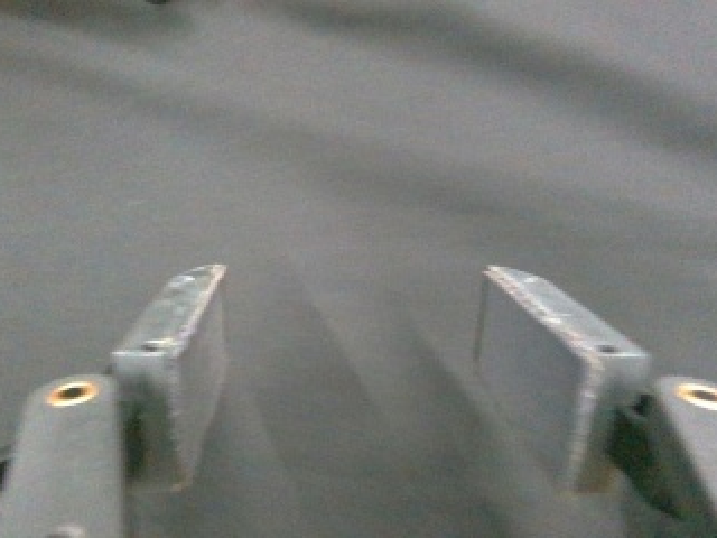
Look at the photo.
### Between the point at 339,180 and the point at 32,158, how far is it?
[A] 2.8in
[B] 4.4in
[B] 4.4in

### What distance is the point at 339,180 from the camera at?
[A] 10.4in
[B] 16.8in
[C] 6.4in
[D] 4.0in
[C] 6.4in

### depth check: the point at 135,301 vs the point at 92,191, which is farther
[A] the point at 135,301
[B] the point at 92,191
[B] the point at 92,191

